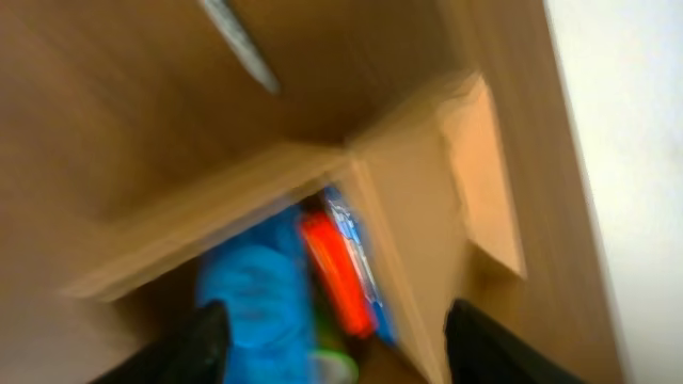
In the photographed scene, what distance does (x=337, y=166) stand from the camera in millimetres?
182

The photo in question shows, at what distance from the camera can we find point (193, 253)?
243mm

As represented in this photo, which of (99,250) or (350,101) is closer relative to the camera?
(99,250)

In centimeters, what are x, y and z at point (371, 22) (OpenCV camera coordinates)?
(2.4, -14.2, 28.8)

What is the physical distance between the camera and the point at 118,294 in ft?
0.752

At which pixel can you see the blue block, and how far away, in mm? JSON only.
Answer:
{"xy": [256, 293], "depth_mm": 192}

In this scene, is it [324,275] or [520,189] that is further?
[520,189]

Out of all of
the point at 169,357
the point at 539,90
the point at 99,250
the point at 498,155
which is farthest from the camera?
the point at 539,90

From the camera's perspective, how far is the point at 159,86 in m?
0.222

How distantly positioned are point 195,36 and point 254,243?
14.3cm

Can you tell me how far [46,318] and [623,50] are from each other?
54.2 cm

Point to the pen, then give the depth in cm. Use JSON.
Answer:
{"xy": [240, 45], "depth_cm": 23.3}

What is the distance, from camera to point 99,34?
204mm

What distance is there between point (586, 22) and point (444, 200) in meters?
0.269

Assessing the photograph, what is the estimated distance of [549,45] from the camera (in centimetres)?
39.8

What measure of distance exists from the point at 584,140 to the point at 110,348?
540 millimetres

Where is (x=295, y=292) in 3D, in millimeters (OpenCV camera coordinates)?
(-27, 56, 194)

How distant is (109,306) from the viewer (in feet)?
0.746

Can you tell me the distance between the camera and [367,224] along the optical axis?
0.674 ft
